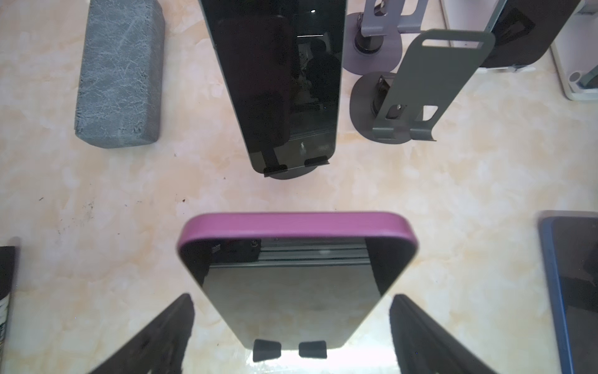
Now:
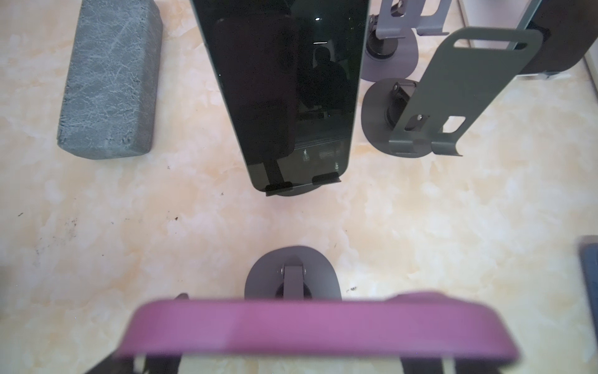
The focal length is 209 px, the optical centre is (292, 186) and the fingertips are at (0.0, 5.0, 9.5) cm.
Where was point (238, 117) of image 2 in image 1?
[239, 107]
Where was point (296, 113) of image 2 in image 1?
[291, 104]
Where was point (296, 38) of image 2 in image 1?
[289, 36]
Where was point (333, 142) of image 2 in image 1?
[328, 132]
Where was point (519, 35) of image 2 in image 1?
[473, 36]
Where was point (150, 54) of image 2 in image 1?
[155, 50]
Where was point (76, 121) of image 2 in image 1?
[91, 113]
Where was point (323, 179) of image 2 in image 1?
[314, 161]
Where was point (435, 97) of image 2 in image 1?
[411, 89]
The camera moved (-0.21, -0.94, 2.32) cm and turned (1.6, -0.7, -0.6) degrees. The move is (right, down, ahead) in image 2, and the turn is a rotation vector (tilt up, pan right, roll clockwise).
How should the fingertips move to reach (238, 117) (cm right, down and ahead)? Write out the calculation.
Same point in image 1: (239, 107)
Lens distortion: small
Without the rotation = (239, 107) rotated by (-1.6, 0.7, 0.6) degrees = (243, 113)
Parallax in x = 243 - 238 = 5 px, too small to triangulate
Depth by eye ~ 11.1 cm
Right of the camera ~ -2.9 cm
Down from the camera ~ -3.4 cm
Offset = (right, down, depth) - fingertips = (-2.9, -3.4, 11.1) - (0.0, 5.0, 9.5) = (-2.9, -8.4, 1.6) cm
Between the fingers? no
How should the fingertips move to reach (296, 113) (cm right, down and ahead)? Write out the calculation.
Same point in image 1: (291, 104)
Lens distortion: small
Without the rotation = (291, 104) rotated by (-1.6, 0.7, 0.6) degrees = (294, 111)
Parallax in x = 294 - 296 = -2 px, too small to triangulate
Depth by eye ~ 11.5 cm
Right of the camera ~ 0.3 cm
Down from the camera ~ -3.7 cm
Offset = (right, down, depth) - fingertips = (0.3, -3.7, 11.5) - (0.0, 5.0, 9.5) = (0.3, -8.7, 2.0) cm
Between the fingers? no
